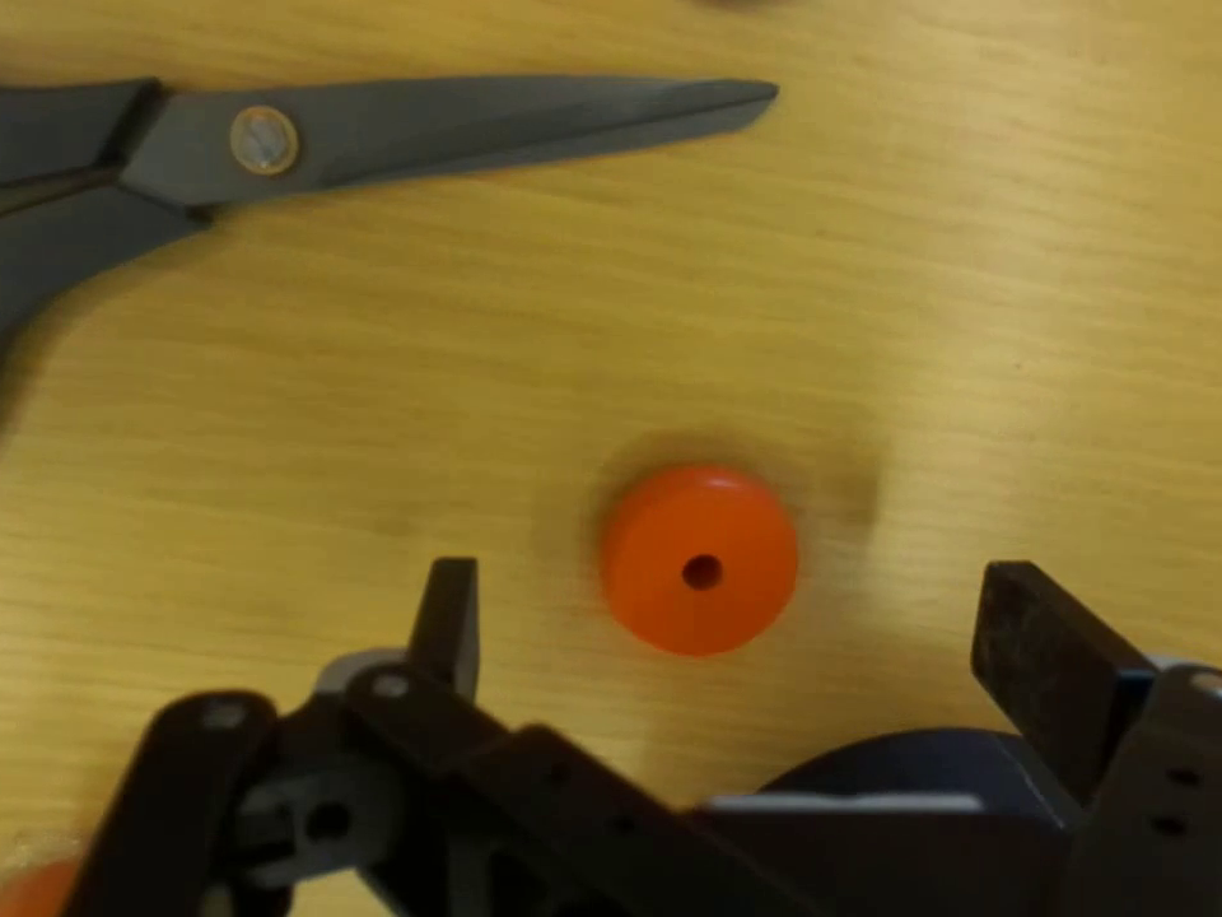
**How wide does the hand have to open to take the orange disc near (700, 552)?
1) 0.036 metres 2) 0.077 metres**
1)

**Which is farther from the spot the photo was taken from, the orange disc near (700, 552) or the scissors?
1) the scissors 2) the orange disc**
2)

